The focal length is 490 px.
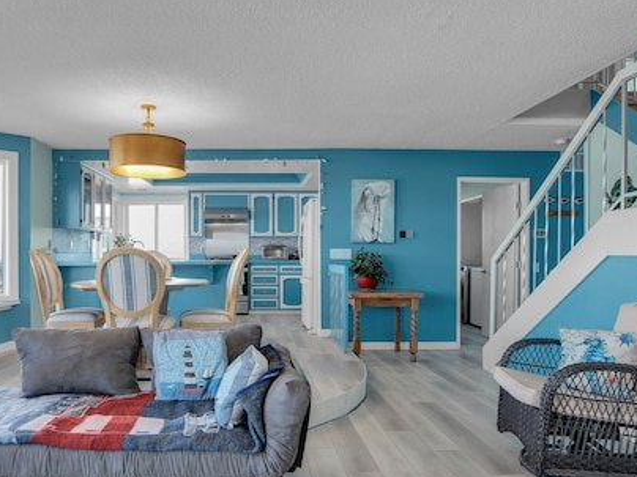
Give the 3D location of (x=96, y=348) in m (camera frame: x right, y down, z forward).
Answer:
(-1.15, 0.57, 2.42)

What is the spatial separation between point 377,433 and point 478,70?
2.46m

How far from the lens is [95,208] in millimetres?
6538

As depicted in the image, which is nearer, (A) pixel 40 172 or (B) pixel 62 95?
(B) pixel 62 95

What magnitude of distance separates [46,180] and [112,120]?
1.76 metres

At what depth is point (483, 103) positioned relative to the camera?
13.6 feet

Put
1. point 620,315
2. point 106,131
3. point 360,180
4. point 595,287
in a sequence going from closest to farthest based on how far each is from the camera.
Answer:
point 620,315 → point 595,287 → point 106,131 → point 360,180

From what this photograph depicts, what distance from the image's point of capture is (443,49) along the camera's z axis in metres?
3.01

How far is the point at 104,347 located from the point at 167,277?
6.33 ft

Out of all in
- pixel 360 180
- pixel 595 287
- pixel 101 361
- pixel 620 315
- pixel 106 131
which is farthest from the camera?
pixel 360 180

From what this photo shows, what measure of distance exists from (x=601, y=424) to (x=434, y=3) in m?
2.15

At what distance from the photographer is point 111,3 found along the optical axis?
7.55ft

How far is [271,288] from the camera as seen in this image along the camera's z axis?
27.2ft

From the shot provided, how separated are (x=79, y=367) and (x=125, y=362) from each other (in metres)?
0.22

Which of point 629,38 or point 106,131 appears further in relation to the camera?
point 106,131

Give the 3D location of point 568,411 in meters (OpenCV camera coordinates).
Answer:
(1.16, 0.81, 2.43)

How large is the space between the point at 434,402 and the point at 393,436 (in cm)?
84

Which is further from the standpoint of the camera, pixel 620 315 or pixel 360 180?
pixel 360 180

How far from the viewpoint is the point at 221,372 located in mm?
2426

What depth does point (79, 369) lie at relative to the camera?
2.37 meters

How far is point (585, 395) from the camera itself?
246 centimetres

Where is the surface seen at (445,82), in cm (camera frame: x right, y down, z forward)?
(89, -112, 361)

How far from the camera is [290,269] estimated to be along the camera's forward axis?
8261 millimetres
